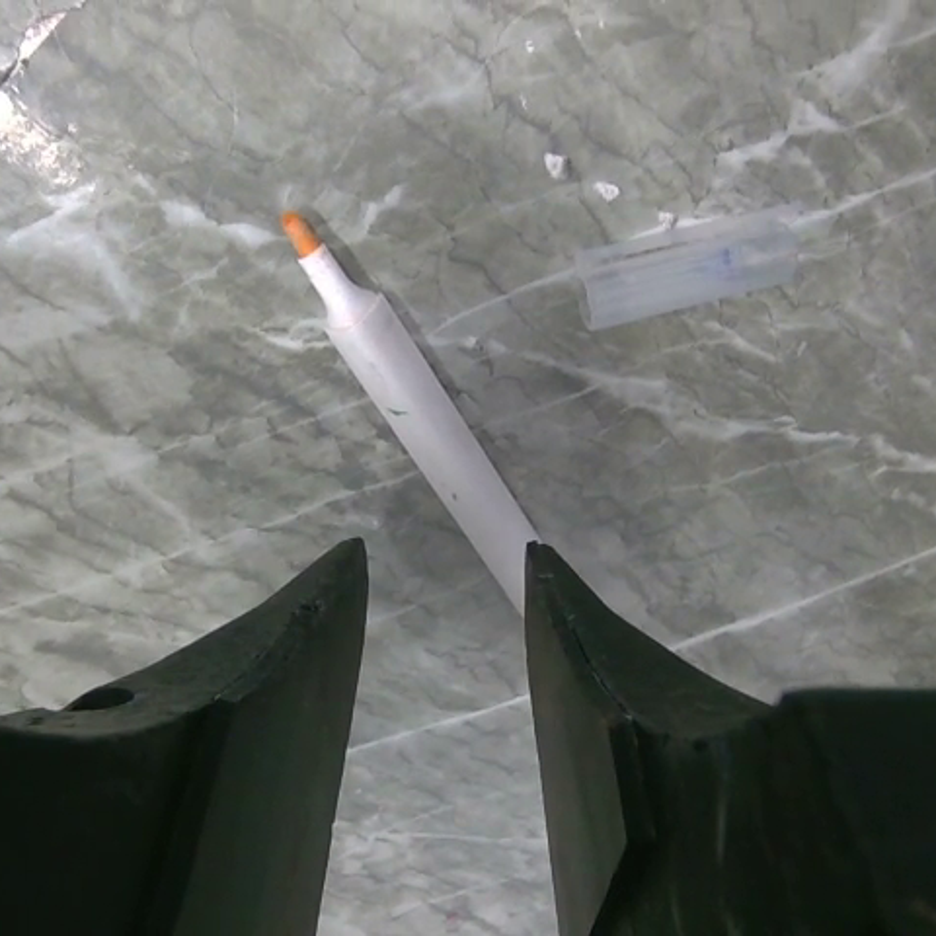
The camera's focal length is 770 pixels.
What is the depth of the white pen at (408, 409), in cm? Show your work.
True size ≈ 1.3 cm
Endpoints: (388, 423), (441, 387)
Size in the image = sqrt((441 - 388)^2 + (423 - 387)^2) = 64 px
Depth = focal length * true size / size in the image = 770 * 1.3 / 64 = 15.6 cm
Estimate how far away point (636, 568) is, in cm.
18.4
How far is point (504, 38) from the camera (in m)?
0.125
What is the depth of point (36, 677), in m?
0.176
